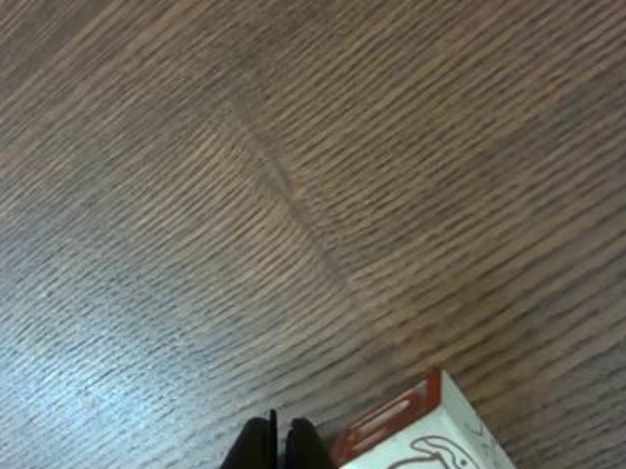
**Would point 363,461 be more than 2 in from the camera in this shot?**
yep

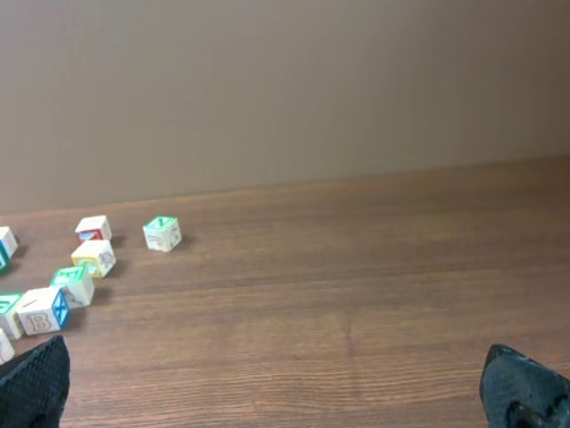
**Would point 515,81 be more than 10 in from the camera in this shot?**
yep

